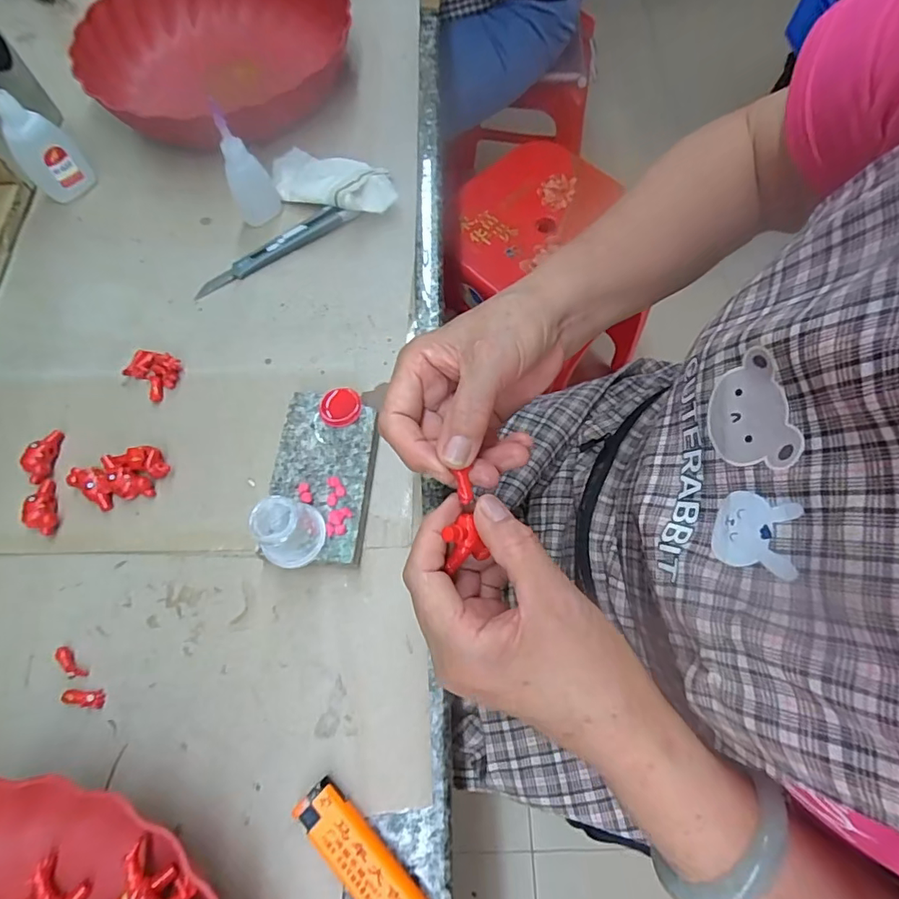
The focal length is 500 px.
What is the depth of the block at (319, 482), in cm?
32.1
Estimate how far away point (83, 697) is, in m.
0.280
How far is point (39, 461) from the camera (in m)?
0.328
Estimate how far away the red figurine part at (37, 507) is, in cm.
32.0
